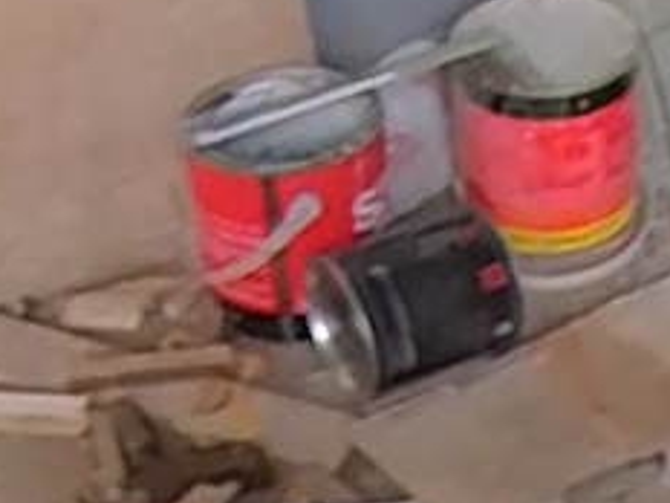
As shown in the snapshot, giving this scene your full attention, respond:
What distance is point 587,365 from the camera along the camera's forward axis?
3.704ft

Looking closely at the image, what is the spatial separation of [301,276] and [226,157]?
0.339 ft

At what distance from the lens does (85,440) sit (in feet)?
3.736

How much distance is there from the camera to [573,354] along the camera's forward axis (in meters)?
1.143

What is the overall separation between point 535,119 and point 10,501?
1.532 ft

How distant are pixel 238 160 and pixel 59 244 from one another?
17.7 cm

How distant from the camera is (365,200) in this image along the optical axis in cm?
117.0

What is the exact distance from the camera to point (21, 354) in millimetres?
1221

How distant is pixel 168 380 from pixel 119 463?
90 mm

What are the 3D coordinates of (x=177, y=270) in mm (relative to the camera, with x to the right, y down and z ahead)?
(-125, 14, 1305)

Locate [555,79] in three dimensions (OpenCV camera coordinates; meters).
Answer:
(0.167, -0.130, 1.217)

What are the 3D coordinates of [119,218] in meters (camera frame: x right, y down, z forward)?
(-0.169, -0.027, 1.293)

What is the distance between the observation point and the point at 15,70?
1.237 m

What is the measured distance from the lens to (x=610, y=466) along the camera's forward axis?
1077 millimetres

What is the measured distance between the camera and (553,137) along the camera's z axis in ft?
4.038

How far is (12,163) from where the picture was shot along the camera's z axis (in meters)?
1.241
